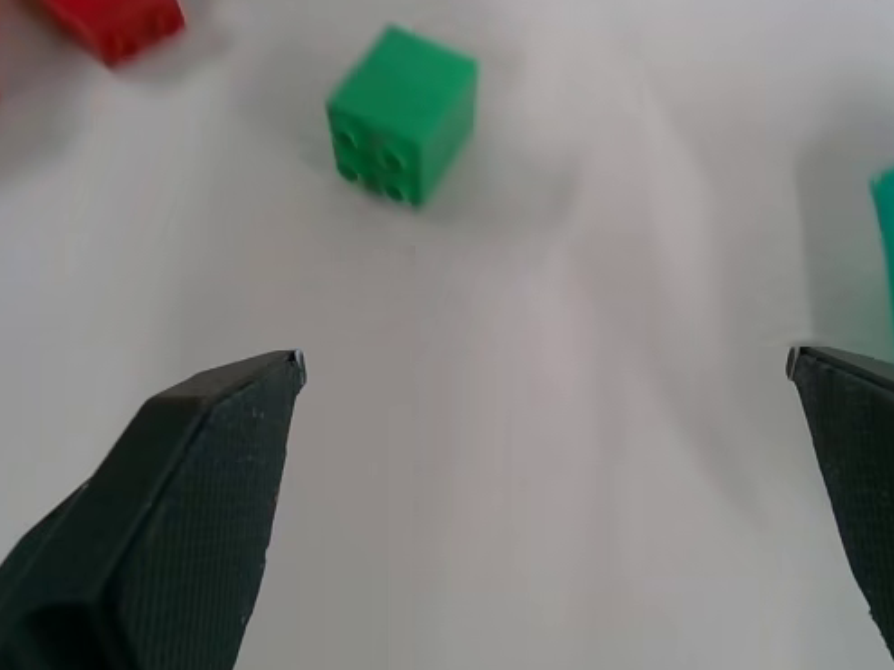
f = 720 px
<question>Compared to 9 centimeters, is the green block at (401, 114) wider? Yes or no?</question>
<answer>No.</answer>
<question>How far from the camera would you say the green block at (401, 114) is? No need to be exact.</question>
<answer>Somewhere near 20 centimeters.</answer>
